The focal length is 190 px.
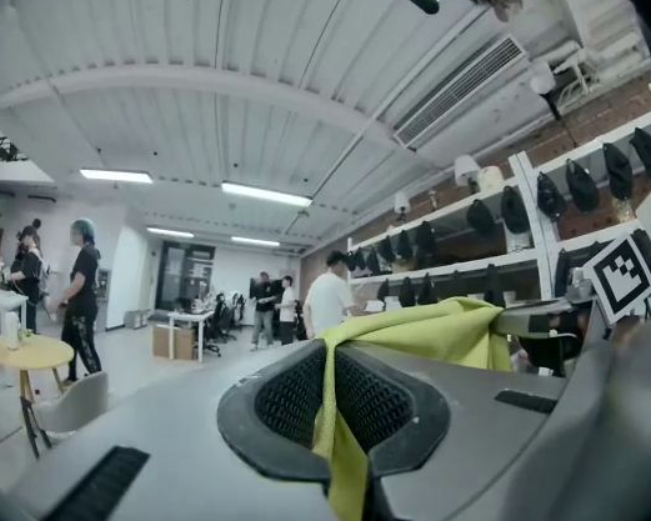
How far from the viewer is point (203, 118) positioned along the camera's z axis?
4.658 ft

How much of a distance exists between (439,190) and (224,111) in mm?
2486

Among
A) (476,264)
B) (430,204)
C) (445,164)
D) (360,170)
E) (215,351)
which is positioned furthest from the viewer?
(215,351)

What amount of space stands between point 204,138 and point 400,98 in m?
2.13

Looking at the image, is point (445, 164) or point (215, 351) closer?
point (445, 164)

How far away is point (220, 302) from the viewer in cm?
315.6

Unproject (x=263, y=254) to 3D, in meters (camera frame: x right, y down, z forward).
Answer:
(-1.847, -0.173, 5.411)

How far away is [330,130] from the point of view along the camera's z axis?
1.73 meters

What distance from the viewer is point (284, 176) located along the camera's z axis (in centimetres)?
253.8

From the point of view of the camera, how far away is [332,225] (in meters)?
4.40

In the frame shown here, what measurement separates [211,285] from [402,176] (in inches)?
205.69

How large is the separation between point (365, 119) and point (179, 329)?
383.1cm

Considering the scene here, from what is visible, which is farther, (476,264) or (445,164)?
(445,164)

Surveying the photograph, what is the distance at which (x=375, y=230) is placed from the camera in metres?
3.06

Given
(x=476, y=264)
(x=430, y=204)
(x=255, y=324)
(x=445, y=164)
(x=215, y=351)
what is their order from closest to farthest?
(x=476, y=264) < (x=445, y=164) < (x=430, y=204) < (x=215, y=351) < (x=255, y=324)

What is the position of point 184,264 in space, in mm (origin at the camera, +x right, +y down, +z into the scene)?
(-4017, 161, 4642)

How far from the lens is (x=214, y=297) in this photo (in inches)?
172.22

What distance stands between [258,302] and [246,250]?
6.750ft

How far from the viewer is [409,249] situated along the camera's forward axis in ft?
4.95

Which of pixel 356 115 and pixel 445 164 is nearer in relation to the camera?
pixel 356 115

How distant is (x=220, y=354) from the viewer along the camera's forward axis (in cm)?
301.5

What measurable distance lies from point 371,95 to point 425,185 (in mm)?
1212

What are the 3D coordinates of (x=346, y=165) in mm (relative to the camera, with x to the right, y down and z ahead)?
(284, -1251, 2297)
